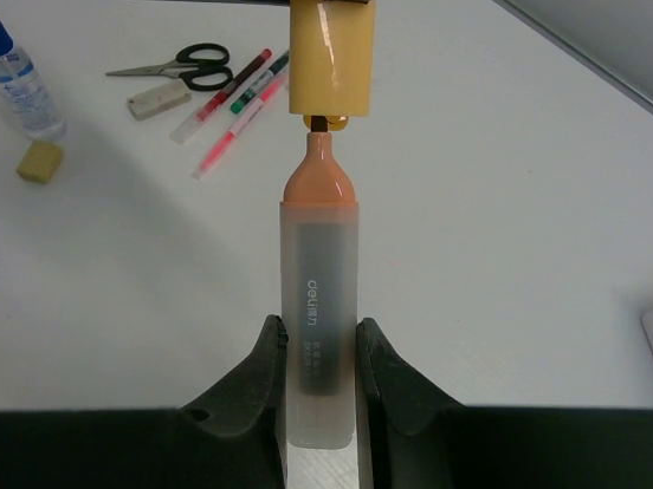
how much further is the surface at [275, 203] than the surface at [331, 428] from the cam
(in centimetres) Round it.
~27 centimetres.
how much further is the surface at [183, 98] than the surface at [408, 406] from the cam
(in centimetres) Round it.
~35 centimetres.
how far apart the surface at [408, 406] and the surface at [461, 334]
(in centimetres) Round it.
~31 centimetres.
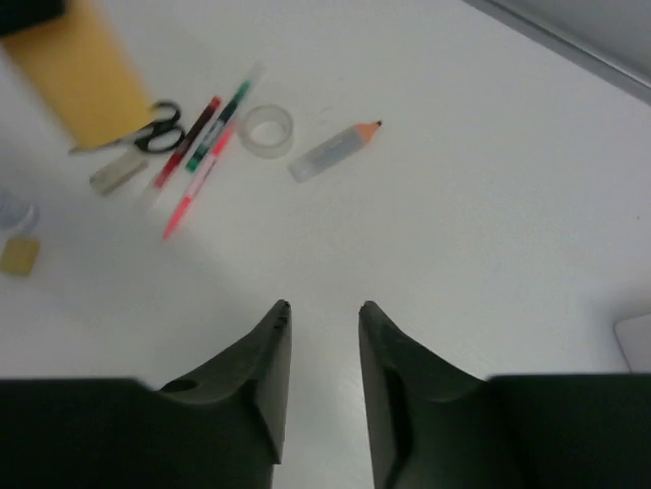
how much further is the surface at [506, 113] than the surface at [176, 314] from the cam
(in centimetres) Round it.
~7 centimetres.
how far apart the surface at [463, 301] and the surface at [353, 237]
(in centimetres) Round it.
~11 centimetres.
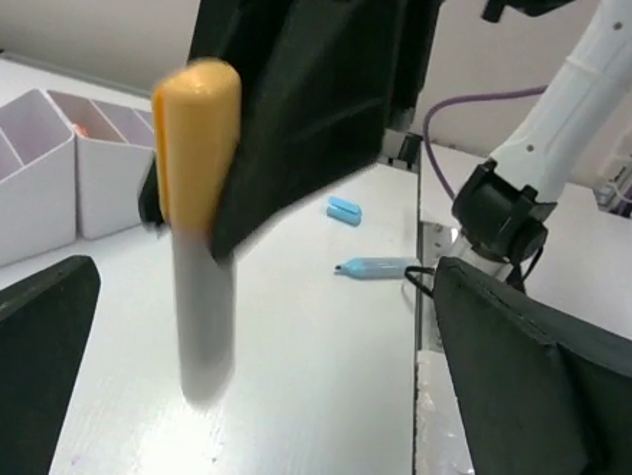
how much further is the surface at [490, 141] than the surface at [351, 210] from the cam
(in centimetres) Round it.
~17 centimetres.
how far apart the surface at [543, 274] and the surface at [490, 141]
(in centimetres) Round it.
~25 centimetres.
